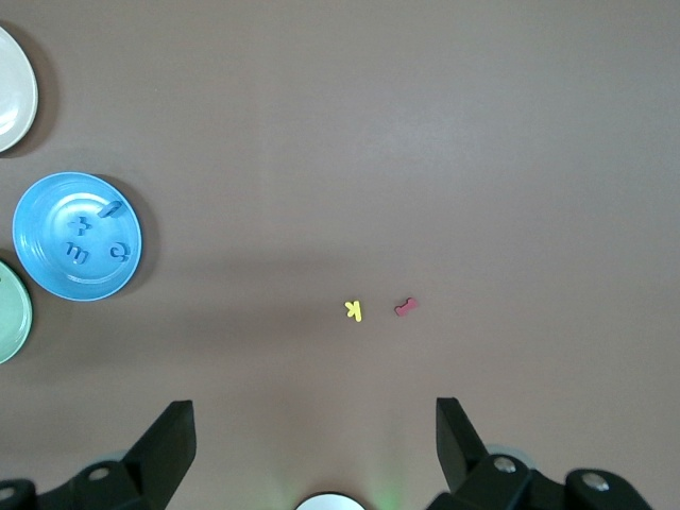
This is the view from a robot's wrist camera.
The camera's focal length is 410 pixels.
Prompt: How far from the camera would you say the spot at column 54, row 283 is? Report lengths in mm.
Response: 637 mm

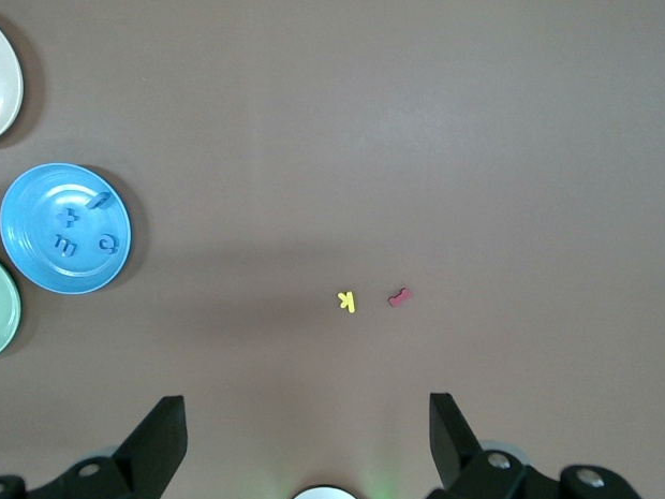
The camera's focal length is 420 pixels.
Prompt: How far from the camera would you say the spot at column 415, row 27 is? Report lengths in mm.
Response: 578 mm

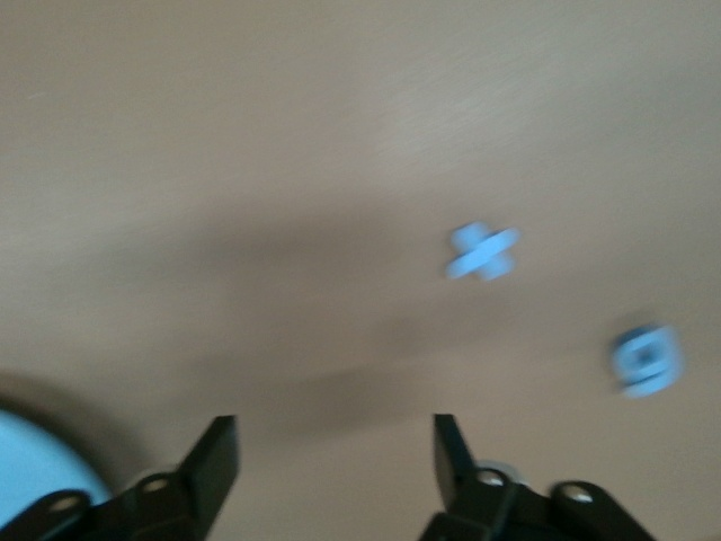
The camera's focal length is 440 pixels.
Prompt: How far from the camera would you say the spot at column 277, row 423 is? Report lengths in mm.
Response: 237 mm

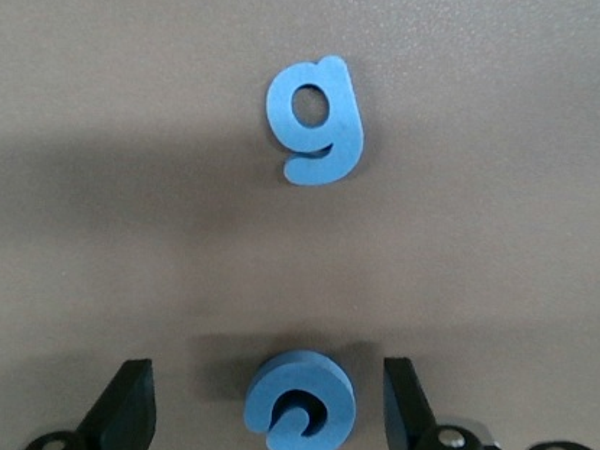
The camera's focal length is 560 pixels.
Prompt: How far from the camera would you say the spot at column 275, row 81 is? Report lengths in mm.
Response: 144 mm

